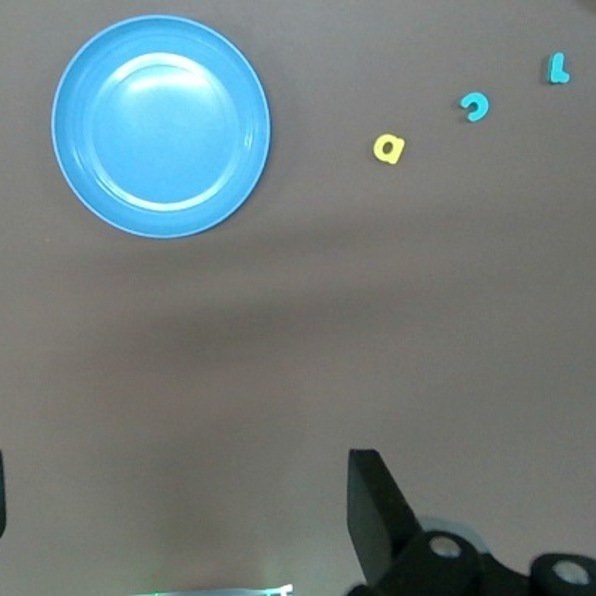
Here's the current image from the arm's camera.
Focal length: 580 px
Q1. How much more must the gripper move forward for its fingers to be level with the blue plate at (161, 116) in inches?
A1. around 15.2 in

Q2. Could you work out how far sideways the hand must move to line up with the blue plate at (161, 116) in inches?
A2. 1.6 in left

Q3. How far above or below the gripper's pointing line is the blue plate at (161, 116) in the wrist camera image in inches?
A3. 5.7 in up

